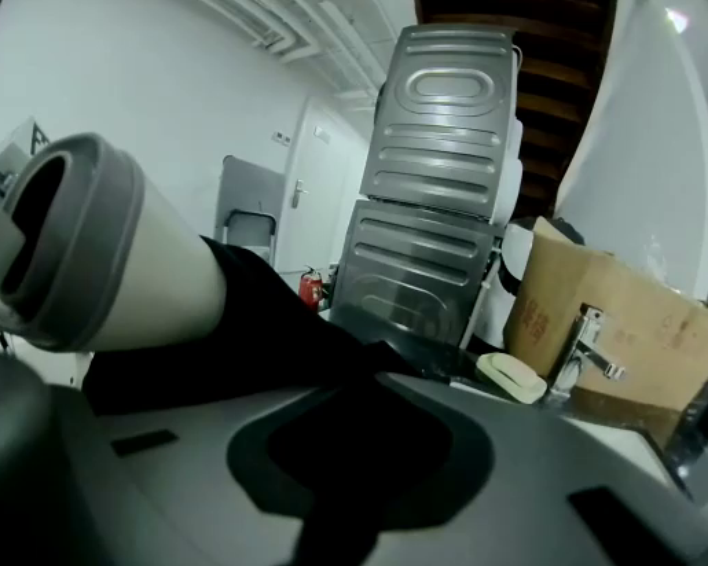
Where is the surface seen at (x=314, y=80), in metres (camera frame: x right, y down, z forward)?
(-0.485, -2.286, 1.718)

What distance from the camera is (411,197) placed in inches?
25.15

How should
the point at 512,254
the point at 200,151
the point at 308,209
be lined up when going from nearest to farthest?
the point at 512,254 → the point at 200,151 → the point at 308,209

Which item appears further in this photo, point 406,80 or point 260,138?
point 260,138

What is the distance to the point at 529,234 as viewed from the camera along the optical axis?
3.089ft

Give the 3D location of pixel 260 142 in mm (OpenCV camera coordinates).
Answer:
(-894, -1305, 1606)

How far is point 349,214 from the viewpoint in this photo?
10.818 feet

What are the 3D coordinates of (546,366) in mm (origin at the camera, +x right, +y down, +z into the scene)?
(434, 199, 349)

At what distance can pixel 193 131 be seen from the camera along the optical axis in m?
1.099

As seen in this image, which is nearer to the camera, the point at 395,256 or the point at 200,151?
the point at 395,256

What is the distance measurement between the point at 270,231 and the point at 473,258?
5.888 feet

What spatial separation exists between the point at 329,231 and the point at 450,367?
9.404 ft

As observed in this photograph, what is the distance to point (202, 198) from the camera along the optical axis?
138.3 cm

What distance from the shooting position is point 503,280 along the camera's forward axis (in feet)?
3.531

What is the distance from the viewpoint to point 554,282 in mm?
409

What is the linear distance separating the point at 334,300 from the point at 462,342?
515mm

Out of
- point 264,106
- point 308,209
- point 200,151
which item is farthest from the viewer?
point 308,209

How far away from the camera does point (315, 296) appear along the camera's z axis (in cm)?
118.7

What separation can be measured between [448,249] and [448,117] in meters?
0.453

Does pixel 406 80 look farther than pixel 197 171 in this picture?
No

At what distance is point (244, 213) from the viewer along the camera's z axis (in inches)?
61.65

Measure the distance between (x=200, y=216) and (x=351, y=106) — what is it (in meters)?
2.323

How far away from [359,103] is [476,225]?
2.680 m
